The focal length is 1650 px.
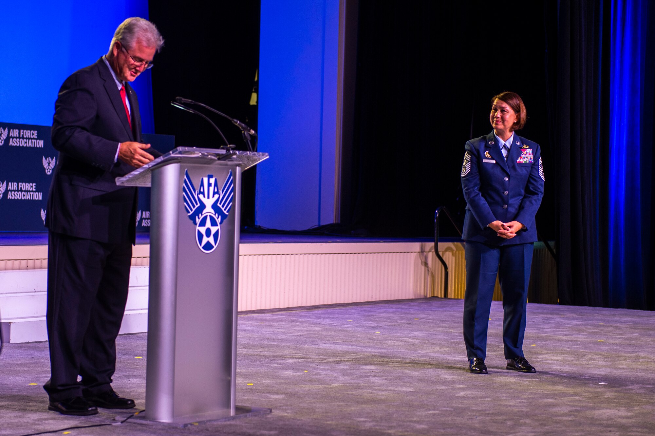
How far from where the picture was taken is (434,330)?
10.1m

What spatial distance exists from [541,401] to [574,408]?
28 cm

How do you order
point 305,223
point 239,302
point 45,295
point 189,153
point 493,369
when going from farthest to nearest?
point 305,223 → point 239,302 → point 45,295 → point 493,369 → point 189,153

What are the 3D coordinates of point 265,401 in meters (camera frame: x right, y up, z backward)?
(-0.21, -0.63, -5.70)

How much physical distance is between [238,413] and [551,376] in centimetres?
223

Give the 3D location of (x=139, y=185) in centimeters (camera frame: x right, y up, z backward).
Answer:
(-59, 10, -517)

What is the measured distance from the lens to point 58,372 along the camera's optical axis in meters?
5.03

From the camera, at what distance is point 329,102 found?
18.8 meters

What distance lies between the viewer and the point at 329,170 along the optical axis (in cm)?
1869

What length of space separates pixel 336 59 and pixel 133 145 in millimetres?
13975

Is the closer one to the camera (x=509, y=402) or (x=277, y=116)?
(x=509, y=402)

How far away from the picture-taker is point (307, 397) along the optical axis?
232 inches

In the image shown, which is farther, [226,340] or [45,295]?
[45,295]

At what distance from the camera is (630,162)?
12.8m

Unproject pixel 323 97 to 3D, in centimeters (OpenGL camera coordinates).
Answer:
(-4, 138, -1886)

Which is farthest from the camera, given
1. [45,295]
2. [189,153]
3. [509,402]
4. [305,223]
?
[305,223]

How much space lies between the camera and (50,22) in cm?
1561

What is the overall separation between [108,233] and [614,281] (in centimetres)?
840

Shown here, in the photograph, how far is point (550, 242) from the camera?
700 inches

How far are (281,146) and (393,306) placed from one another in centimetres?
644

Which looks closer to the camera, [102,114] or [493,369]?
[102,114]

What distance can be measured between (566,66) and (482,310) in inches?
242

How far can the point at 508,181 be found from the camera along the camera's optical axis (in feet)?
24.0
